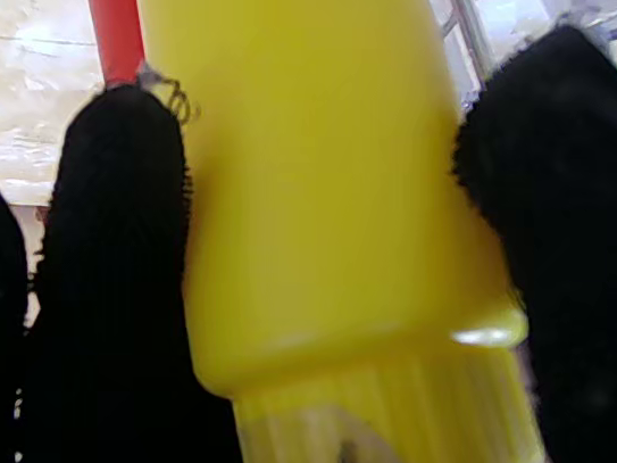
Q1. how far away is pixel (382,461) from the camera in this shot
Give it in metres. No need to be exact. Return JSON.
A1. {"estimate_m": 0.08}

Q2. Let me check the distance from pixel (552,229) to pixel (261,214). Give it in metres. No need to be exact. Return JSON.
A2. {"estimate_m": 0.04}

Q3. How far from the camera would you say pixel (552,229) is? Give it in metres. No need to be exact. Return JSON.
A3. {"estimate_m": 0.07}

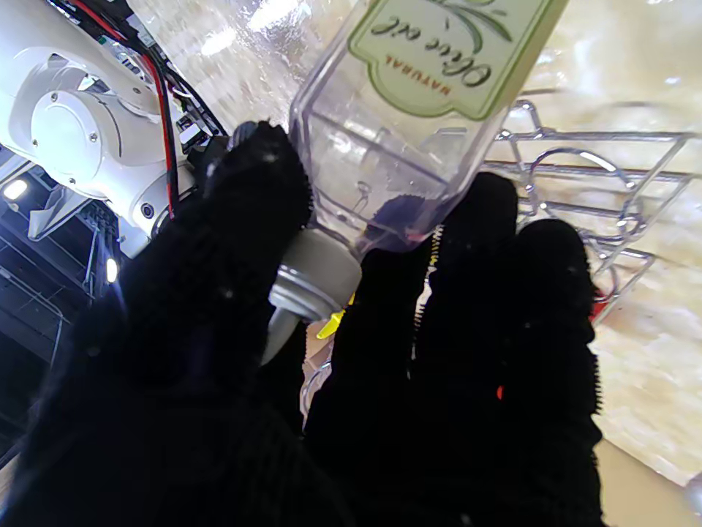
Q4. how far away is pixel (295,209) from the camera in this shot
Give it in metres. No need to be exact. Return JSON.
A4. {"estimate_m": 0.09}

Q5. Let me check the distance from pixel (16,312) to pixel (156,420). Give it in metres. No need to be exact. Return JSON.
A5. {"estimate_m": 4.17}

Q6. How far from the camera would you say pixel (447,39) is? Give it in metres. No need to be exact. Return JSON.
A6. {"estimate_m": 0.10}

